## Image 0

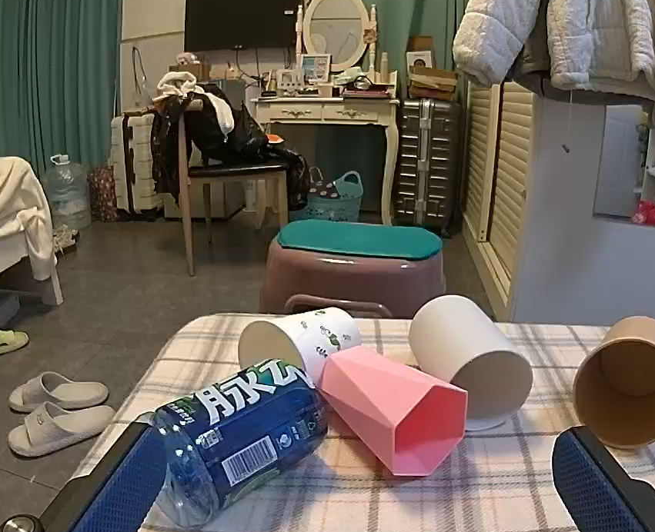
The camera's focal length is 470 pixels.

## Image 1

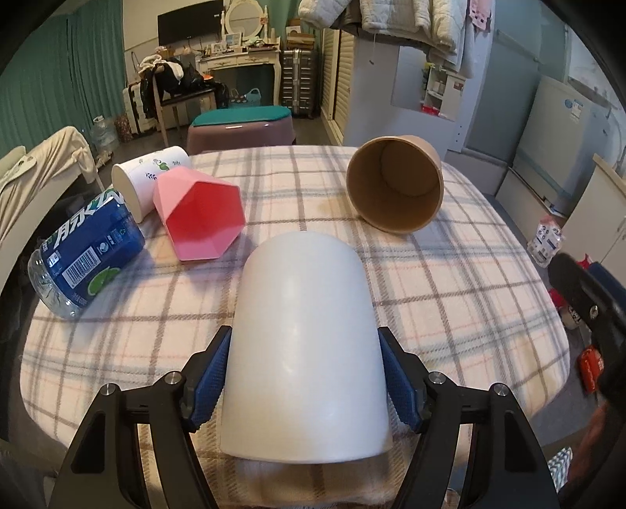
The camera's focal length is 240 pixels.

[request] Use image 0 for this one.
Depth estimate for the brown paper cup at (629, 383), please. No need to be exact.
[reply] 33 cm
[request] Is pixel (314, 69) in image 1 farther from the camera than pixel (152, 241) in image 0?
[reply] no
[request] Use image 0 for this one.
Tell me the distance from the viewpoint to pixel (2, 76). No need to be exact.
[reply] 273 cm
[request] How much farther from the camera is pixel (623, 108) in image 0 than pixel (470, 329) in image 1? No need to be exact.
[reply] 103 cm
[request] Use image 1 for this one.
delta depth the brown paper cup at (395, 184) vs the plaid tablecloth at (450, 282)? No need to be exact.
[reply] 7 cm
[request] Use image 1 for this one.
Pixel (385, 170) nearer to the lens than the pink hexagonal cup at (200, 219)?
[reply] no
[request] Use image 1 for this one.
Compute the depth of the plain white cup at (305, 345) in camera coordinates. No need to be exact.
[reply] 8 cm
